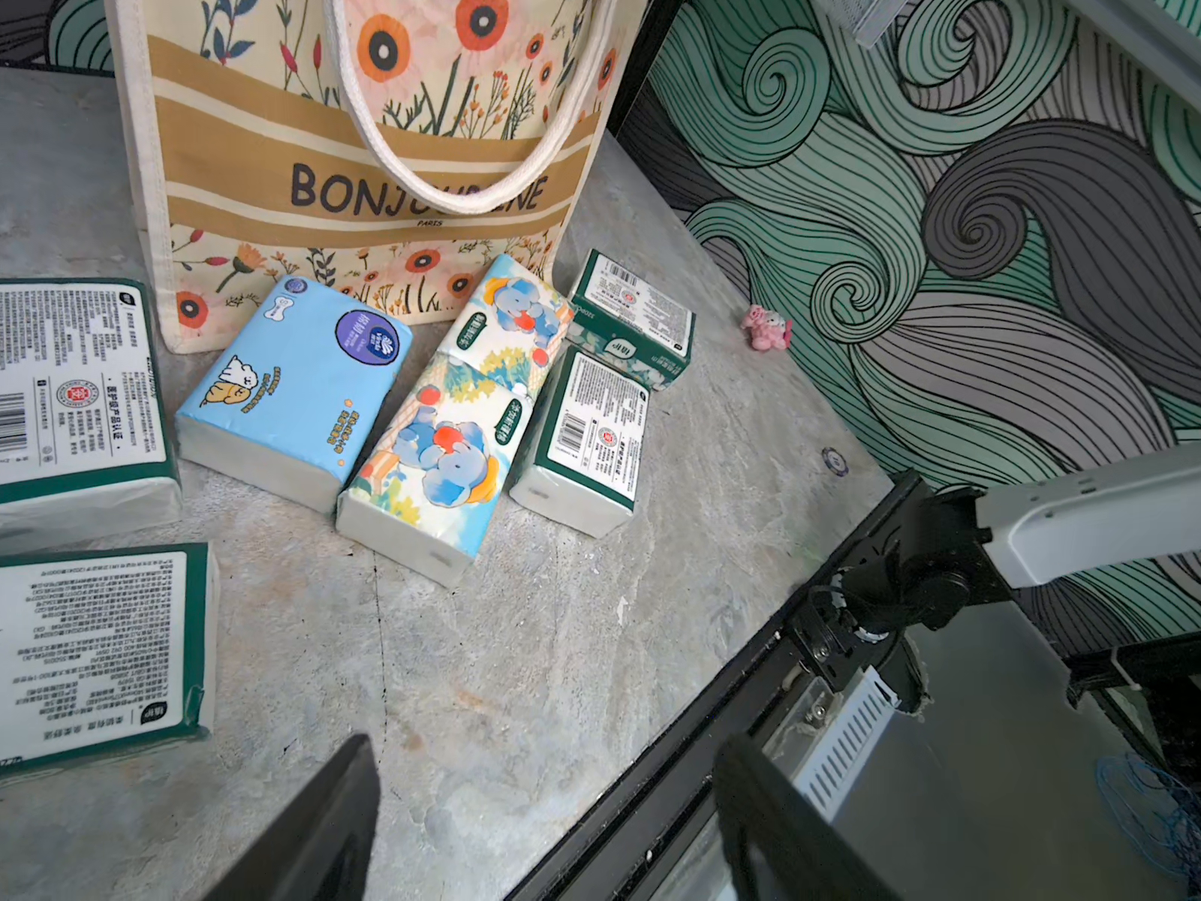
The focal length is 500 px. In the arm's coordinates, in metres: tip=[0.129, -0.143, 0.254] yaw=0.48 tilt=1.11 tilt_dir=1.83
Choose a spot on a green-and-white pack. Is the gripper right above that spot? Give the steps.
Green-and-white pack: pixel (16, 670)
Spot straight below the gripper: (372, 800)
Error right in the picture ≈ -0.159 m
Error up in the picture ≈ 0.039 m
Picture right, in the arm's axes = (cos(yaw), sin(yaw)) = (cos(0.48), sin(0.48)) = (0.887, 0.462)
Picture up, in the arm's axes = (-sin(yaw), cos(yaw)) = (-0.462, 0.887)
Move = error right * picture right + error up * picture up = -0.159 * (0.887, 0.462) + 0.039 * (-0.462, 0.887) = (-0.159, -0.039) m
Goal = tip + move = (0.129, -0.143) + (-0.159, -0.039) = (-0.030, -0.182) m
Length of the move = sqrt((-0.159)^2 + (-0.039)^2) = 0.164 m
Lined up (within 0.02 m)? 0.164 >= 0.02, so no
